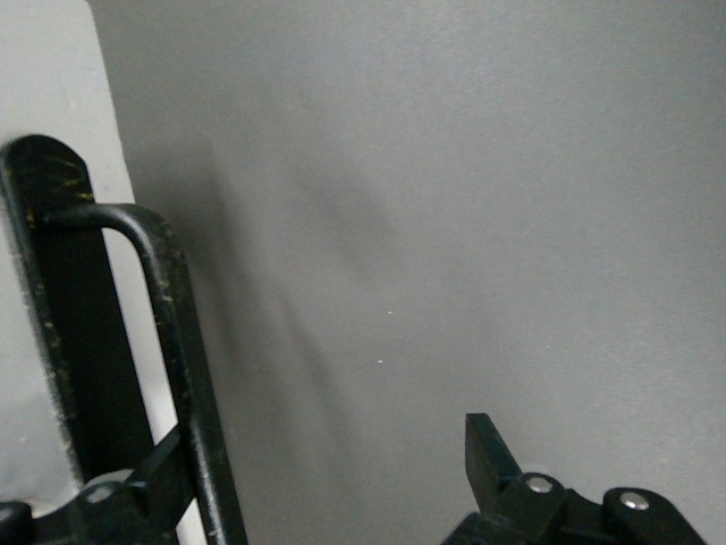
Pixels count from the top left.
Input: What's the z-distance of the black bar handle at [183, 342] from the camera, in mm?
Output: 129 millimetres
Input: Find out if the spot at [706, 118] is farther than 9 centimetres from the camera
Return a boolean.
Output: true
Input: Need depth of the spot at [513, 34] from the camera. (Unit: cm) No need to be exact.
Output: 23 centimetres
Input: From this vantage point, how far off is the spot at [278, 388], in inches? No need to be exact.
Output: 11 inches
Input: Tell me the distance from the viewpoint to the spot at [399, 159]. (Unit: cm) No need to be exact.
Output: 25 centimetres
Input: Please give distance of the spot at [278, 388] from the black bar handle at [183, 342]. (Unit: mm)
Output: 171 millimetres
